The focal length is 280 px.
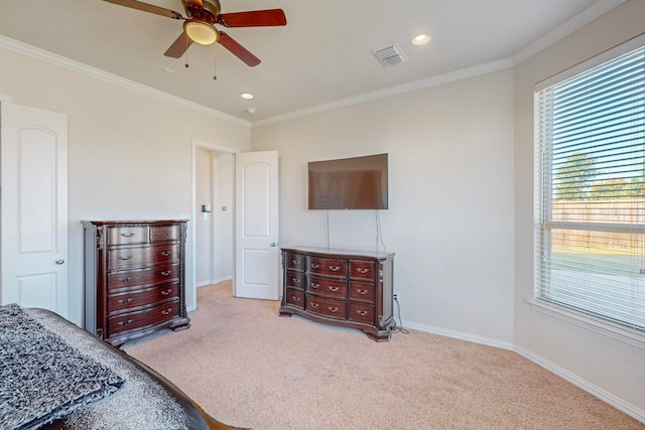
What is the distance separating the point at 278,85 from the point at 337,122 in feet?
3.06

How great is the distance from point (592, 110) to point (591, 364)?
6.22 feet

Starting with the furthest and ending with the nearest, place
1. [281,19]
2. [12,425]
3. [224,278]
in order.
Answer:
[224,278], [281,19], [12,425]

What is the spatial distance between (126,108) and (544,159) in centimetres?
432

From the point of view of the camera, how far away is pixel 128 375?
3.29 ft

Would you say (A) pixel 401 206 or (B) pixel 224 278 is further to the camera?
(B) pixel 224 278

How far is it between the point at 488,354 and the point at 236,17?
3.42 m

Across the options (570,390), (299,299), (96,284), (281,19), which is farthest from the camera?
(299,299)

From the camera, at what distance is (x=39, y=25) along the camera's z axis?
224 centimetres

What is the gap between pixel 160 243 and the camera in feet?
9.96

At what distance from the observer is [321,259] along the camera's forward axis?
332 cm

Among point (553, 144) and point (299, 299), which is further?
point (299, 299)

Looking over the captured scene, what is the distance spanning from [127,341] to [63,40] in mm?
2823

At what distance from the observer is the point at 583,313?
2162mm

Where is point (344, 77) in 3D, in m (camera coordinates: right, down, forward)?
(0.24, -1.53, 3.12)

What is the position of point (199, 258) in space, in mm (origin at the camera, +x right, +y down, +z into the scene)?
(-2251, 790, 5133)

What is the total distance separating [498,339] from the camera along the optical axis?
2807mm

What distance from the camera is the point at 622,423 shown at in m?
1.78

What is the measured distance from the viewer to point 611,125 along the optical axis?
6.55ft

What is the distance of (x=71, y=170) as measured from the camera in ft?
9.21

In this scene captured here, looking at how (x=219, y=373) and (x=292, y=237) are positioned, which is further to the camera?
(x=292, y=237)

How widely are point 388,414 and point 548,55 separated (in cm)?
311

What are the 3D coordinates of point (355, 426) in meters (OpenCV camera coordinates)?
(0.20, 1.32, 1.75)
